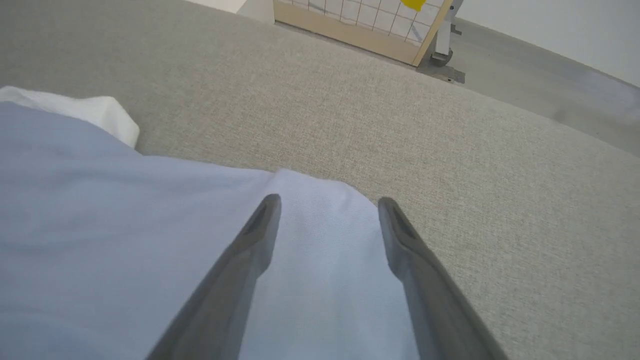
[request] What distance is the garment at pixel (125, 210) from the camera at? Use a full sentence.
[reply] The camera's distance to the garment at pixel (125, 210) comes out to 14.9 centimetres.
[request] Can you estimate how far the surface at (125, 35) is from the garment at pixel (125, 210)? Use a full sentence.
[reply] The distance from the garment at pixel (125, 210) to the surface at (125, 35) is 19.0 centimetres.
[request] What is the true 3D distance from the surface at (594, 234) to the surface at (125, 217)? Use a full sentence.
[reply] As the crow flies, the surface at (594, 234) to the surface at (125, 217) is 35.7 centimetres.
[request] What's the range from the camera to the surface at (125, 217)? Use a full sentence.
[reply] The estimated depth of the surface at (125, 217) from the camera is 14.7 centimetres.
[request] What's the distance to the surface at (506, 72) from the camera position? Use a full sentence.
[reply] The depth of the surface at (506, 72) is 78.2 centimetres.
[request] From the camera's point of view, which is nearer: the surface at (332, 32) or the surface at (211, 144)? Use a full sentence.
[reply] Comparing how far the surface at (332, 32) and the surface at (211, 144) are from the camera, the nearer is the surface at (211, 144).
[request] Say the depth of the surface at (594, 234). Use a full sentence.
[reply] The camera is separated from the surface at (594, 234) by 20.0 centimetres.
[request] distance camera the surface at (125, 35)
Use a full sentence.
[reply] The surface at (125, 35) sits 22.8 centimetres from the camera.
